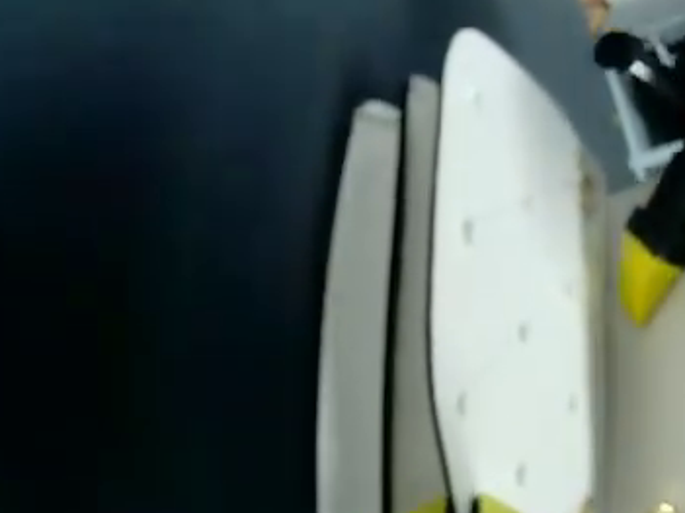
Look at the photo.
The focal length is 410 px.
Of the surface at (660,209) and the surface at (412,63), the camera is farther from the surface at (412,63).
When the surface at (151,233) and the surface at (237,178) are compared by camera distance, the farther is the surface at (237,178).
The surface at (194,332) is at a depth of 120 mm.
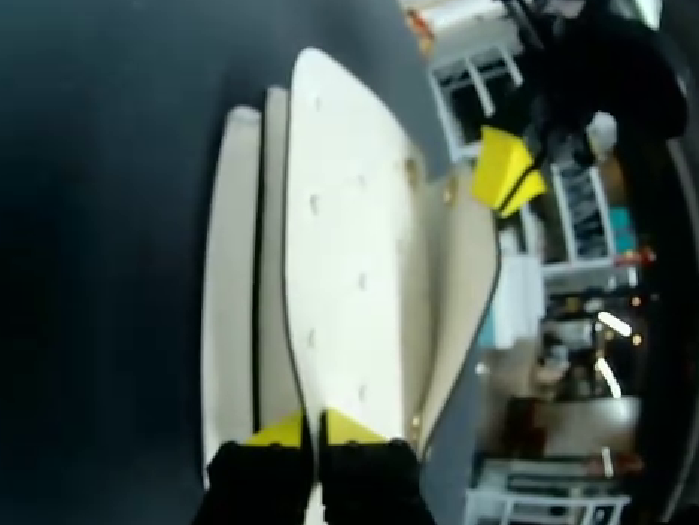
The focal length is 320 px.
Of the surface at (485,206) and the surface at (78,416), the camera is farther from the surface at (485,206).
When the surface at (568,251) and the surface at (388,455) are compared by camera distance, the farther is the surface at (568,251).
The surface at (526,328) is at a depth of 1403 mm.
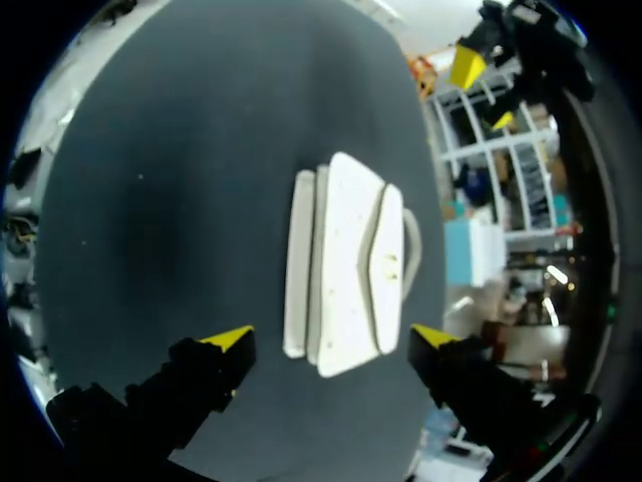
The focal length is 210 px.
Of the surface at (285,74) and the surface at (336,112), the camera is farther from the surface at (336,112).
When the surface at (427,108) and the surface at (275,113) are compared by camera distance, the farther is the surface at (427,108).
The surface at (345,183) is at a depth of 190 mm.
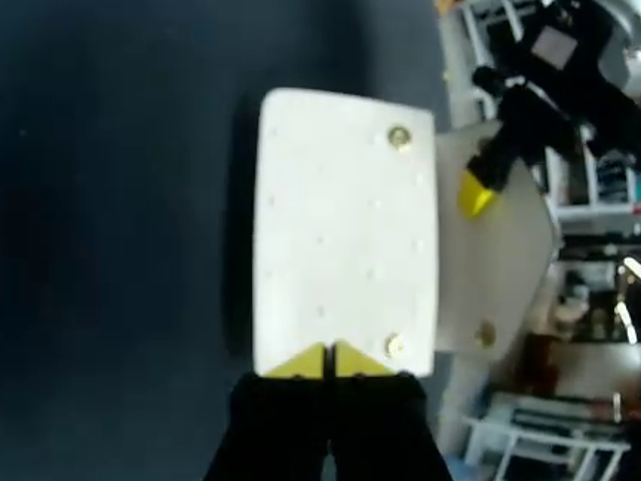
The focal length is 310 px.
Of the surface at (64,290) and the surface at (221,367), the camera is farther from the surface at (221,367).
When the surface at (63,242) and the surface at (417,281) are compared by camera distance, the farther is the surface at (417,281).
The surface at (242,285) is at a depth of 239 mm.
